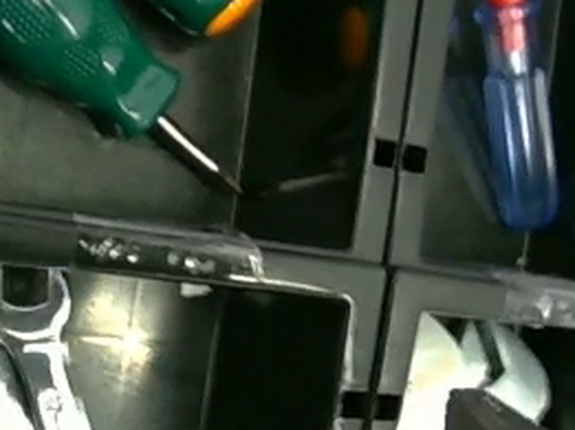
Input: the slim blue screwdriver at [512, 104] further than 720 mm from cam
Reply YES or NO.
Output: NO
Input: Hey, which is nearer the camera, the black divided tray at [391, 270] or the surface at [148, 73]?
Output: The black divided tray at [391, 270]
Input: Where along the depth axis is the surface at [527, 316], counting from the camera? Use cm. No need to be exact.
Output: 23 cm
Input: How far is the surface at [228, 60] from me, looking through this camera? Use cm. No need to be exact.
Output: 28 cm
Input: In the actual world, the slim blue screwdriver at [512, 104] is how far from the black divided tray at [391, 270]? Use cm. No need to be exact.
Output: 11 cm
